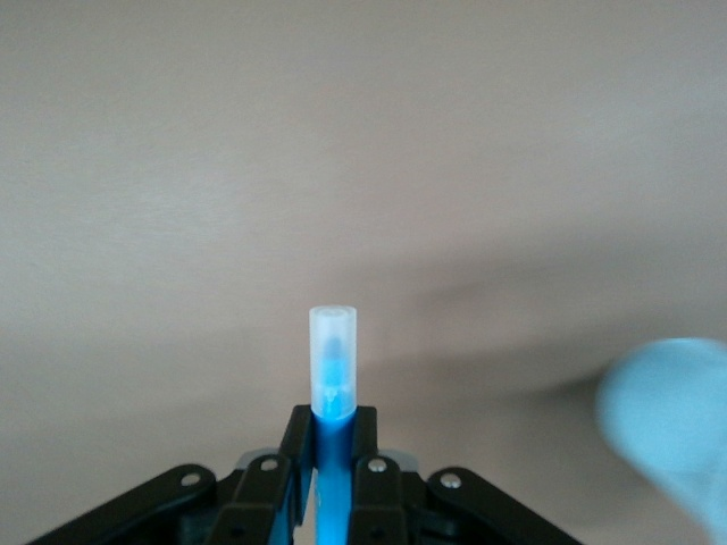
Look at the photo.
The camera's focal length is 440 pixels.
Query: What depth does the camera see the blue marker seen at (332, 363) at?
Result: 0.149 meters
Query: Depth reading at the blue cup seen at (669, 419)?
Result: 0.252 meters
Query: So how far away from us is the spot at (127, 149) in this picture?
Result: 0.250 meters
